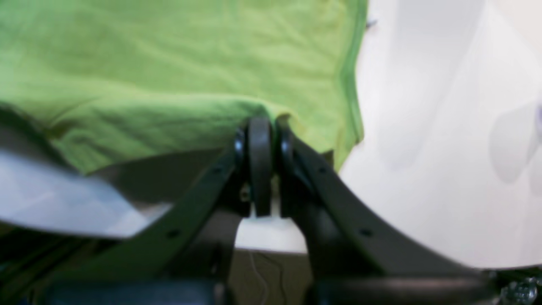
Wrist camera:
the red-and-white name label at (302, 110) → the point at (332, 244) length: not in view
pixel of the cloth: (170, 63)
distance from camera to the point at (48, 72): 14cm
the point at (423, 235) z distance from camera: 26cm
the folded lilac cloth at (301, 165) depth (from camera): no folded lilac cloth in this image
